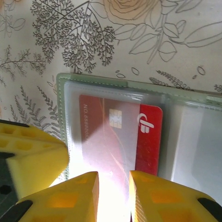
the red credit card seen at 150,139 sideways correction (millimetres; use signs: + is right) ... 19
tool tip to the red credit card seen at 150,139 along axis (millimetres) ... 11
